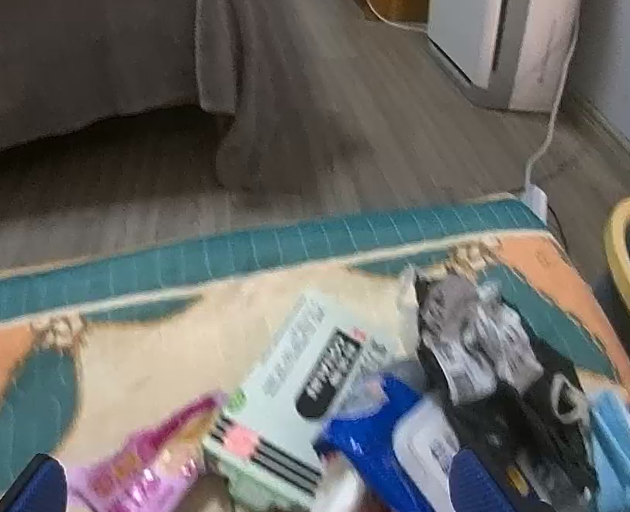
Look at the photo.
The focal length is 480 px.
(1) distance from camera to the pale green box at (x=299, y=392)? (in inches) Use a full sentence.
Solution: The camera is separated from the pale green box at (x=299, y=392) by 10.2 in.
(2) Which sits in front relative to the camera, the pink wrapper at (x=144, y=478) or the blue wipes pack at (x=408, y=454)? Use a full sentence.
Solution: Of the pink wrapper at (x=144, y=478) and the blue wipes pack at (x=408, y=454), nearest the camera position is the blue wipes pack.
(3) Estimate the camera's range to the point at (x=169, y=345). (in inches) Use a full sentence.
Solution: In this image, the depth of the point at (x=169, y=345) is roughly 12.3 in.
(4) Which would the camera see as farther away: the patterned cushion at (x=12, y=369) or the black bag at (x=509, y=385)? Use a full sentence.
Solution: For the patterned cushion at (x=12, y=369) versus the black bag at (x=509, y=385), the deeper object is the patterned cushion.
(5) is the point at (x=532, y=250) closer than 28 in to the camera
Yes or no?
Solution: yes
